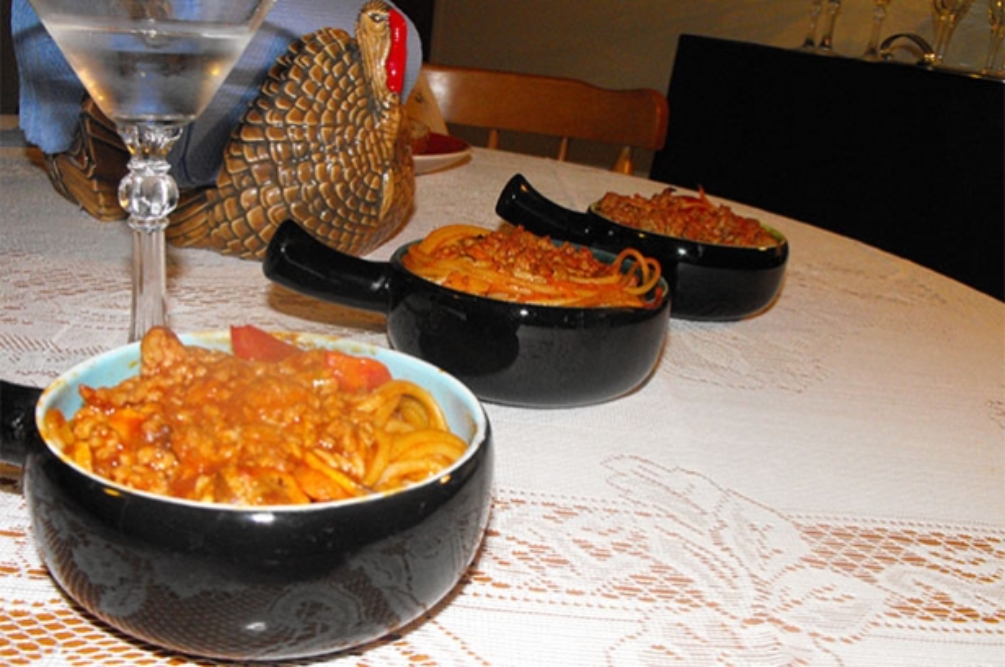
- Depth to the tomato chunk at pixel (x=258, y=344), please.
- About 0.563 metres.
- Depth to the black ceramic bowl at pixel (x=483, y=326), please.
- About 0.649 metres.
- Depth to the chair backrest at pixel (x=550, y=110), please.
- About 1.522 metres.
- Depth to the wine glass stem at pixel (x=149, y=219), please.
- About 0.613 metres.
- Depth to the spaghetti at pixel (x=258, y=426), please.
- About 0.505 metres.
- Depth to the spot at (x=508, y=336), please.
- About 0.647 metres.
